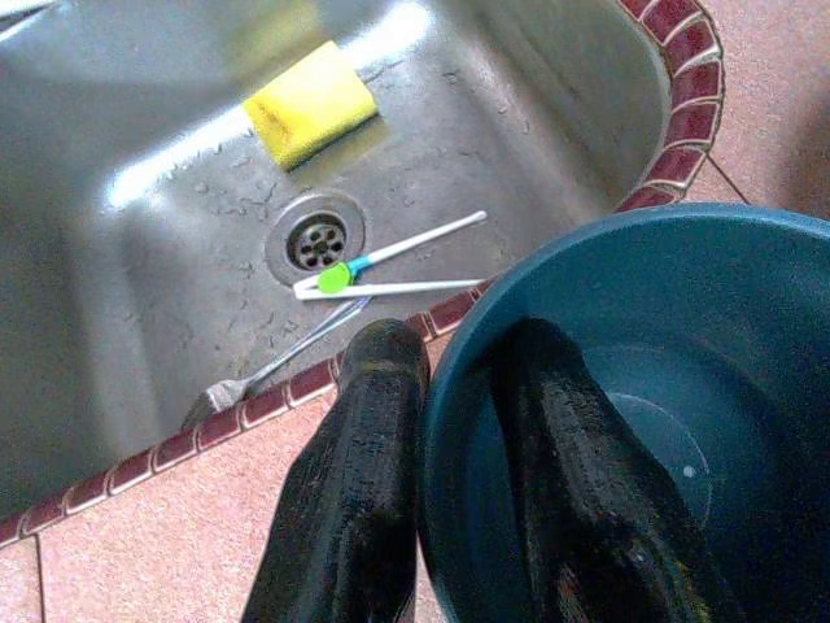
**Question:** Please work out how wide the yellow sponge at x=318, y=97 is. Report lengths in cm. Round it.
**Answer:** 9 cm

